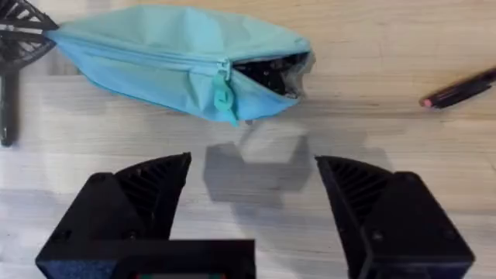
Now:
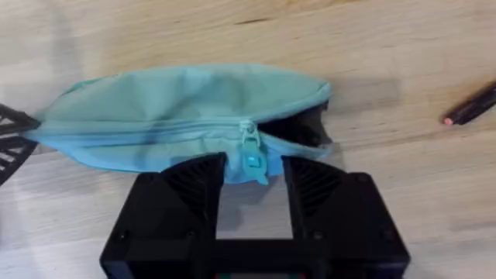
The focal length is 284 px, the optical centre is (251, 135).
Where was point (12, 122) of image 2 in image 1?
[38, 20]
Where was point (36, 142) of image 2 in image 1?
[55, 43]
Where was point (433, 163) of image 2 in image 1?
[407, 142]
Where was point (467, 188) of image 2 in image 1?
[437, 172]
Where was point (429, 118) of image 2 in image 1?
[410, 98]
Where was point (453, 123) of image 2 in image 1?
[432, 105]
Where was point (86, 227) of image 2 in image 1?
[89, 144]
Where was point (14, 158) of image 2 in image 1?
[37, 52]
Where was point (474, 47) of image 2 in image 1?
[468, 37]
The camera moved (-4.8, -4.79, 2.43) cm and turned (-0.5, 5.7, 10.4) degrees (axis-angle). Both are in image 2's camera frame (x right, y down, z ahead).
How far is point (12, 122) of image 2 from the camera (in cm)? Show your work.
Match in image 1: (38, 20)
Lens distortion: small
Corrected for the turn = (38, 20) rotated by (0.5, -5.7, -10.4) degrees = (-31, 53)
Parallax in y = 53 - 122 = -69 px
Pixels from centre = 53 - 135 = -82 px
Depth = (focal length × move down - pixels from centre × move ahead) / parallax = (284 × (-4.79) - (-82) × 2.43) / (-69) = (-1360.36 - (-199.26)) / (-69) = -1161.1 / (-69) = 16.8 cm
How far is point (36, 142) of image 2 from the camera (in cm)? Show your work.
Match in image 1: (55, 43)
Lens distortion: small
Corrected for the turn = (55, 43) rotated by (0.5, -5.7, -10.4) degrees = (-6, 75)
Parallax in y = 75 - 142 = -67 px
Pixels from centre = 75 - 135 = -60 px
Depth = (focal length × move down - pixels from centre × move ahead) / parallax = (284 × (-4.79) - (-60) × 2.43) / (-67) = (-1360.36 - (-145.8)) / (-67) = -1214.56 / (-67) = 18.1 cm
